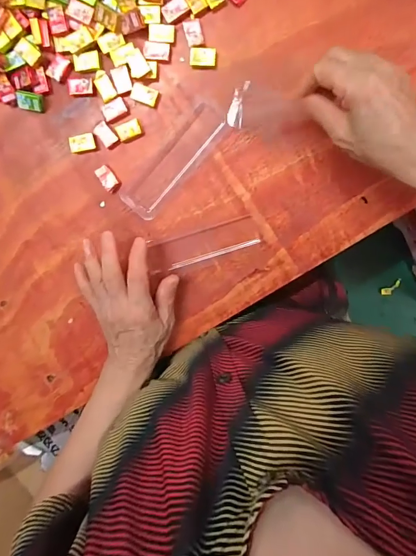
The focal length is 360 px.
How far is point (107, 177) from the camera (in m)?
0.374
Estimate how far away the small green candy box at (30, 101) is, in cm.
36.8
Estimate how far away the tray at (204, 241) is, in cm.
38.5
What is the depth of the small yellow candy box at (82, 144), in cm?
37.5
